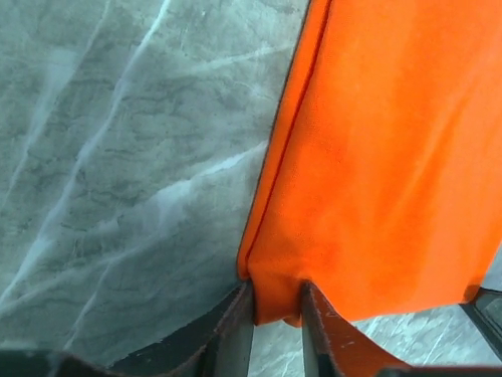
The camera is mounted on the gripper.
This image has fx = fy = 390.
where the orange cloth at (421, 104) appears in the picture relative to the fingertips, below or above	Above.
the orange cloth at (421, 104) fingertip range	103 millimetres.
